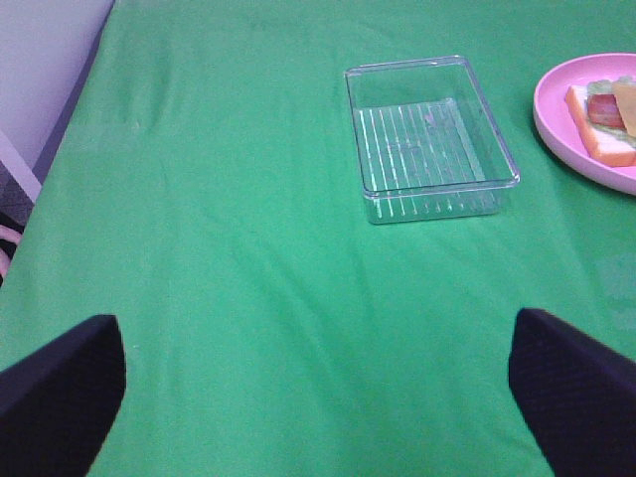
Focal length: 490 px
In the gripper's forward direction, the gap from the tips to the bread slice at pixel (x=608, y=149) measures 13.7 inches.
Measured sideways from the fingers, the position of the bread slice at pixel (x=608, y=149) is 10.9 inches to the right.
